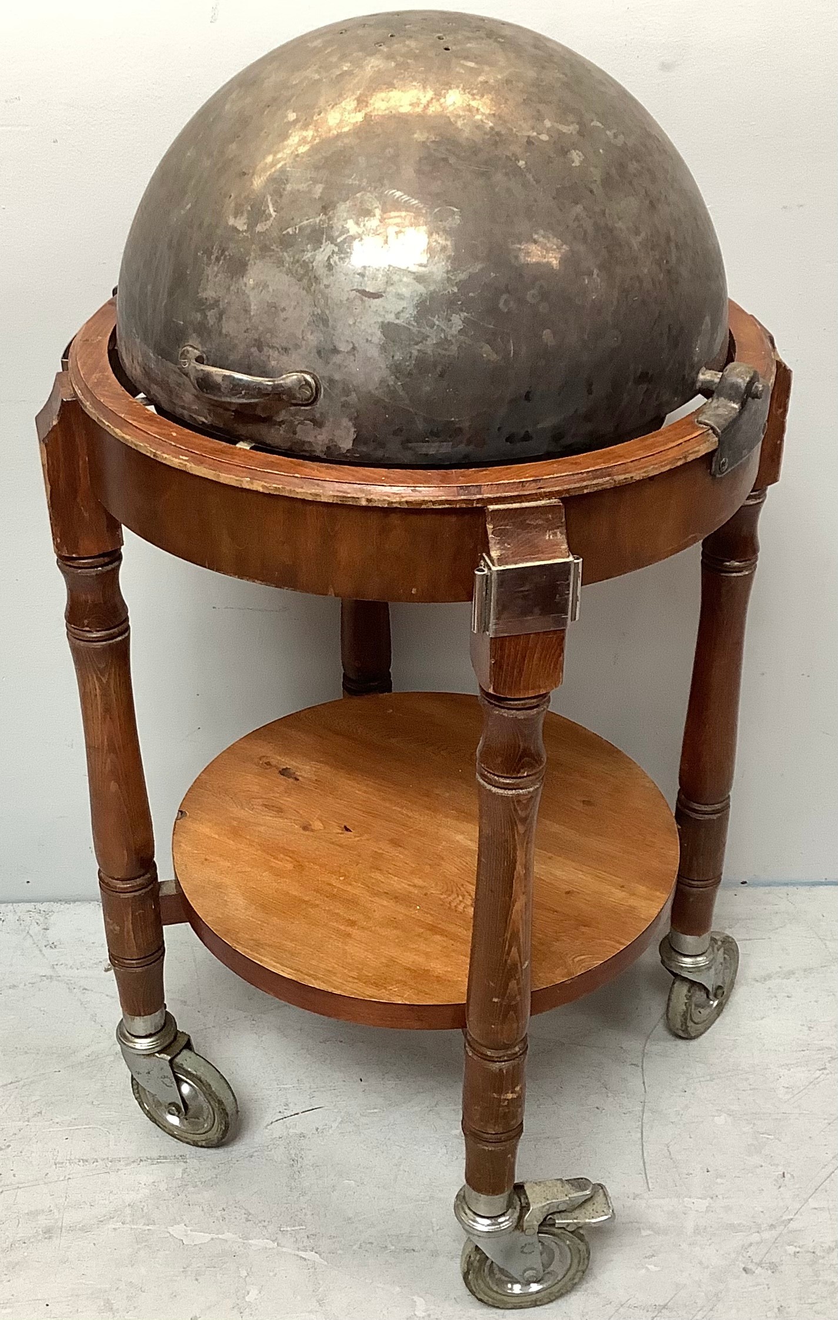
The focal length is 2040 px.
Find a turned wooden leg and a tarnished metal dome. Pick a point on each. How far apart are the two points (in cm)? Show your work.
Turned wooden leg: at (507, 917), depth ≈ 182.7 cm
Tarnished metal dome: at (424, 253), depth ≈ 164.7 cm
Gap in the image plane ≈ 56.3 cm
Depth gap = 182.7 - 164.7 = 18.0 cm
Distance = sqrt(gap in the image plane^2 + depth gap^2) = sqrt(56.3^2 + 18.0^2) = 59.1 cm
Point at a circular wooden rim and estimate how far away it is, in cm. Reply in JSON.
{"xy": [391, 479], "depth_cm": 166.9}
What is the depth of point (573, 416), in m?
1.708
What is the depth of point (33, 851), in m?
2.621
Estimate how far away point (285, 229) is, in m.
1.677
